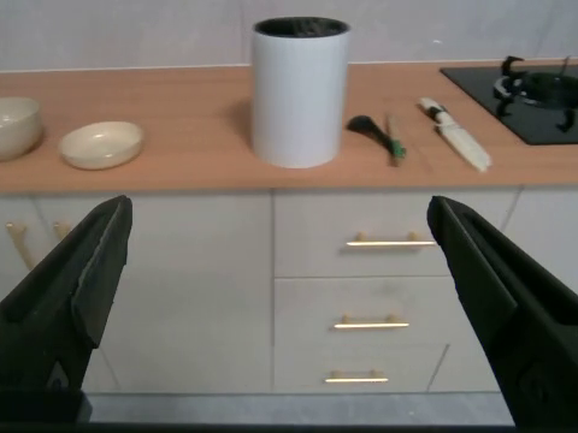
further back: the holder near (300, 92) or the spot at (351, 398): spot at (351, 398)
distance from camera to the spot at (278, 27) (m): 0.58
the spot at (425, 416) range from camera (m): 1.06
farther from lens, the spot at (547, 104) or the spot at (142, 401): spot at (142, 401)
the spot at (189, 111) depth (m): 0.79
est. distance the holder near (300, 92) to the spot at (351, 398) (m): 0.87
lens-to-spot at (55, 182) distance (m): 0.57
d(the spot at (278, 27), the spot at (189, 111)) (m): 0.29
